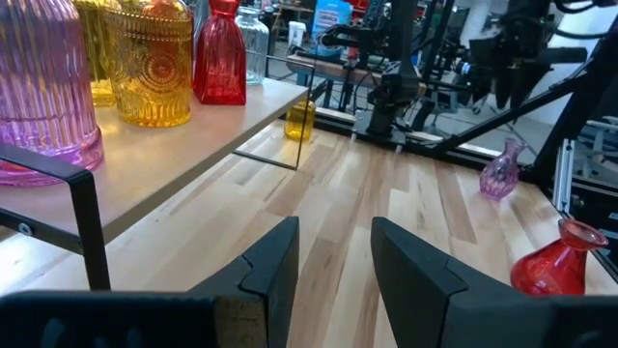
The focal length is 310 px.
Prompt: Suppose the ribbed pink vase at (48, 124) and the red vase at (547, 274) swapped spots. In the image, which side of the red vase at (547, 274) would the ribbed pink vase at (48, 124) then be on: right or left?
(A) left (B) right
Response: B

Prompt: Would the centre of the photo get closer to the ribbed pink vase at (48, 124) if the ribbed pink vase at (48, 124) were nudged slightly rightward?
(A) yes (B) no
Response: A

Prompt: A graduated filter darkens the photo progressively toward its bottom edge. Which of the ribbed pink vase at (48, 124) or the red vase at (547, 274) gets darkened more?
(A) the ribbed pink vase (B) the red vase
Response: B

Prompt: If objects were handed over in order from the top of the image to the bottom, which of the ribbed pink vase at (48, 124) or the red vase at (547, 274) would be handed over first?
(A) the ribbed pink vase (B) the red vase
Response: A

Prompt: If this photo were printed on thin paper, held up to a light and viewed from the back, on which side would the red vase at (547, 274) be: right or left?
(A) left (B) right
Response: A

